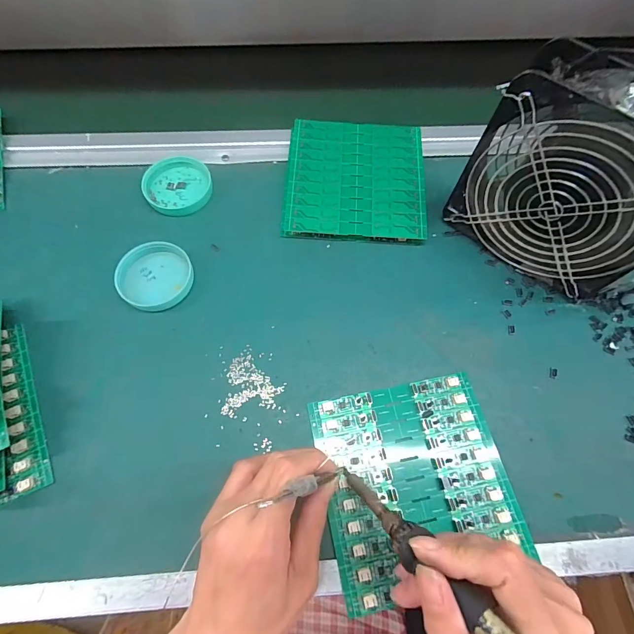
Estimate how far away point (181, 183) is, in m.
0.357
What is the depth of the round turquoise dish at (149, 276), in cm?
32.2
